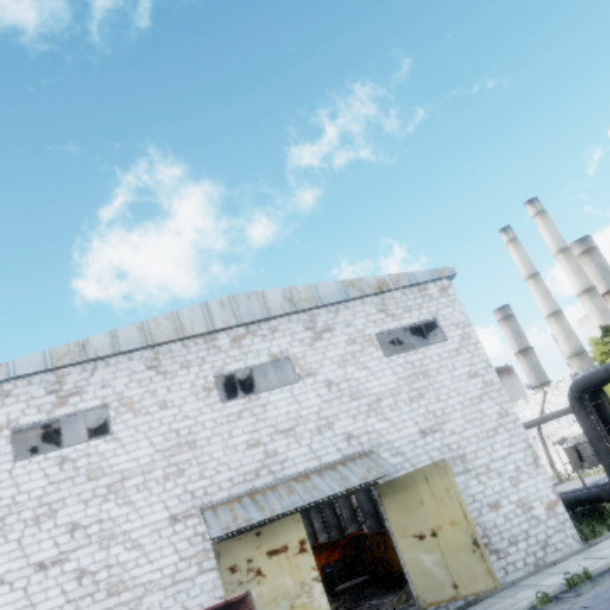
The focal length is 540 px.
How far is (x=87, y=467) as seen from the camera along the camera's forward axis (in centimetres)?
1681

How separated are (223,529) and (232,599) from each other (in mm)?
6144

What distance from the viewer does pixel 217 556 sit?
16462 millimetres

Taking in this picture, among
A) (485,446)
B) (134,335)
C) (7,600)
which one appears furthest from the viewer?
(485,446)

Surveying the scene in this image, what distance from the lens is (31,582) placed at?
50.0 feet

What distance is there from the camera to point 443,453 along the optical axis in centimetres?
1946

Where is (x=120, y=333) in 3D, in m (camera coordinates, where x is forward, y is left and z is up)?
(18.59, 6.31, -1.08)

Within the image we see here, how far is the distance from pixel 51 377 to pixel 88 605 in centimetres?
687

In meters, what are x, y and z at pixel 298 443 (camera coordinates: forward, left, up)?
(18.50, 0.23, -4.81)

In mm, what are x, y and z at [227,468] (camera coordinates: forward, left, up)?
(17654, 2519, -5401)

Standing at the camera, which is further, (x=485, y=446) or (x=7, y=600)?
(x=485, y=446)

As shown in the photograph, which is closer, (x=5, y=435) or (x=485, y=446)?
(x=5, y=435)

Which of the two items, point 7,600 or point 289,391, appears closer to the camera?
point 7,600

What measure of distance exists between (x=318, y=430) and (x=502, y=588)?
763cm

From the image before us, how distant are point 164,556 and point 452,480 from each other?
898 cm

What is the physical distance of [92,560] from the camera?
1576cm

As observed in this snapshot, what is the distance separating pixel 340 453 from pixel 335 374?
286cm

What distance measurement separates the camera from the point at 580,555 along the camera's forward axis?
18.1 meters

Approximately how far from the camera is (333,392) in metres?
19.6

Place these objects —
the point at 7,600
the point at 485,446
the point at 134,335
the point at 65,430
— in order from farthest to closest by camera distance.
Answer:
1. the point at 65,430
2. the point at 485,446
3. the point at 134,335
4. the point at 7,600

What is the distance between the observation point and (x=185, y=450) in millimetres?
17638

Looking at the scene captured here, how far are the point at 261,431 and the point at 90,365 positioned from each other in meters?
6.13

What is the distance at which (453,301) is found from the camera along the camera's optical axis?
22.5m
